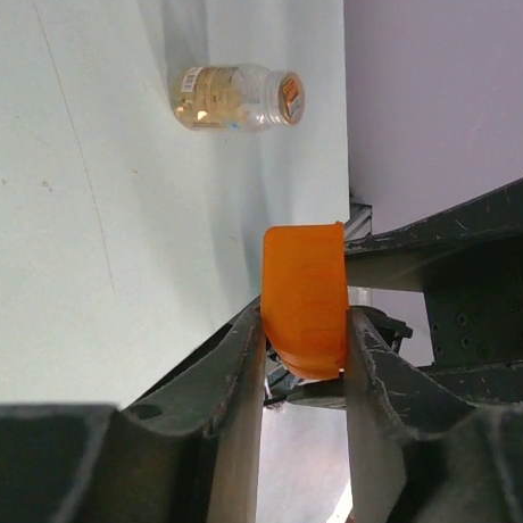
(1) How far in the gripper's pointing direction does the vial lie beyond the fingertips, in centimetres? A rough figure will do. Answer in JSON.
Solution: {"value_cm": 23}
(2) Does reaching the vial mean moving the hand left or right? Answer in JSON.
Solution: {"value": "left"}
